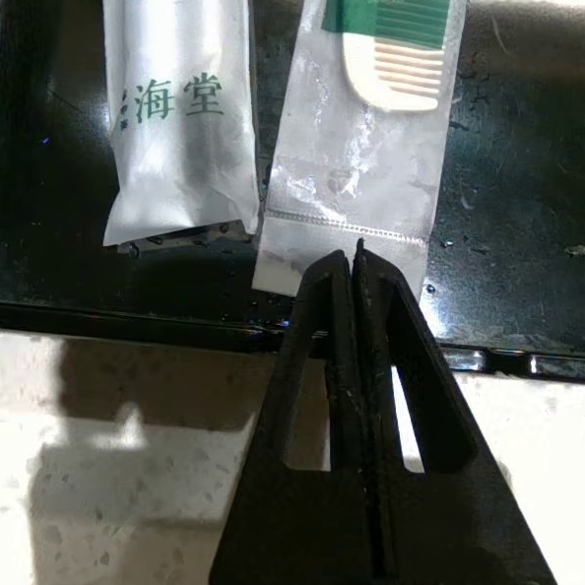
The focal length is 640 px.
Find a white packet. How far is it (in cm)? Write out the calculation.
Pixel: (180, 99)
Edges: (108, 94), (252, 93)
Span in the image = √((252 - 108)² + (94 - 93)²) = 144 px
Actual span ≈ 3.3 cm
Depth = focal length · actual span / span in the image = 640 · 3.3 / 144 = 14.7 cm
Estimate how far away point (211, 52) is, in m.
0.14
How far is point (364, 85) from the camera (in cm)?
15.3
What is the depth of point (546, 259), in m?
0.16
